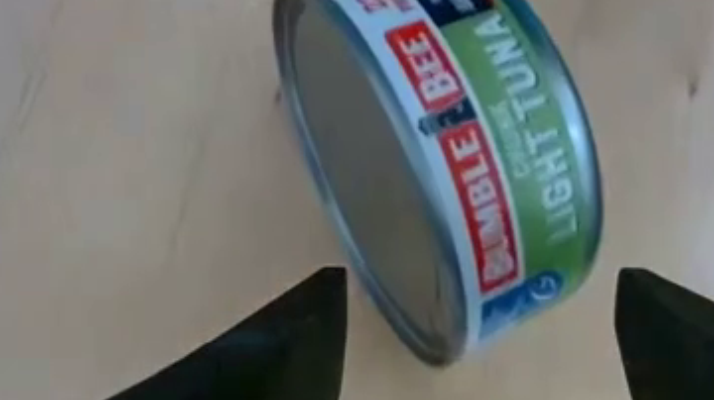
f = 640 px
Range to the surface at (459, 193) in cm? Answer in a sentence. It's about 9.9 centimeters away.
whats closer to the camera the surface at (175, 252) or the surface at (597, 137)
Answer in a sentence. The surface at (175, 252) is closer to the camera.
How far away does the surface at (595, 391) sit from the point where this was shot in cm? Answer in a sentence. That's 18.9 centimeters.
